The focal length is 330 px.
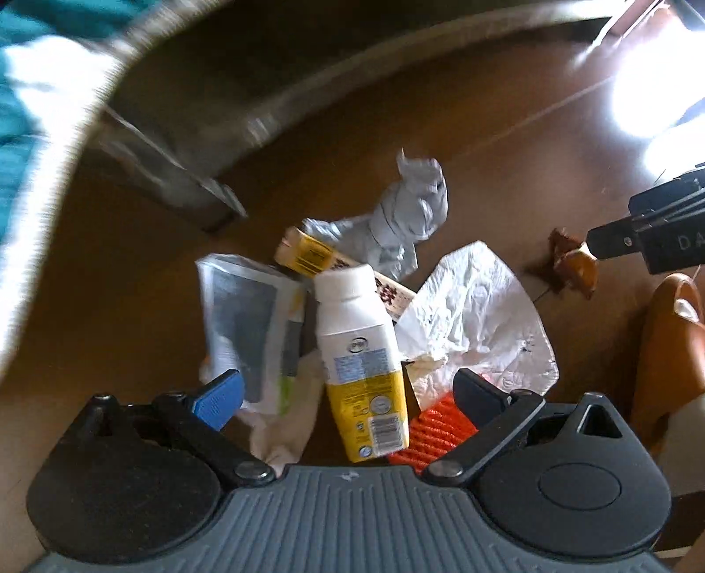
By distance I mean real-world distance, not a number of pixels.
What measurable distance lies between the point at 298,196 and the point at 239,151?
3.15 inches

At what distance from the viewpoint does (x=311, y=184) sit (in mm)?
266

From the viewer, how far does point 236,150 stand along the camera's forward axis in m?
0.187

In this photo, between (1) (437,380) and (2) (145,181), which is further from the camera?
(1) (437,380)

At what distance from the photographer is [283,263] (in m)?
0.230

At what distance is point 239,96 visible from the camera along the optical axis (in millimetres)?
157

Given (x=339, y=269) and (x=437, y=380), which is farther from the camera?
(x=437, y=380)

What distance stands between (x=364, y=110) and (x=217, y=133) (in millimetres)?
157

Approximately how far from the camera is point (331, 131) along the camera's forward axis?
0.267m

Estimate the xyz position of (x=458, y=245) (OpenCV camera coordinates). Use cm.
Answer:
(9.0, -4.0, 26.1)

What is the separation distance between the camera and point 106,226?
10.60 inches

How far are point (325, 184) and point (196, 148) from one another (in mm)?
124

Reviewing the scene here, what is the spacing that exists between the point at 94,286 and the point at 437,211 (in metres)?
0.329

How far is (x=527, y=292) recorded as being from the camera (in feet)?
0.855

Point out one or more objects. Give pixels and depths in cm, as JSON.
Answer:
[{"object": "bed frame leg", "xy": [207, 207], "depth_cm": 22.1}]

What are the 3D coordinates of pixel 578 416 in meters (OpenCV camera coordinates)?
(0.061, 0.033, 0.068)

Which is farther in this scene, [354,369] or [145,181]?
[354,369]

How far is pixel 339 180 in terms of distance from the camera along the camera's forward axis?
0.871ft
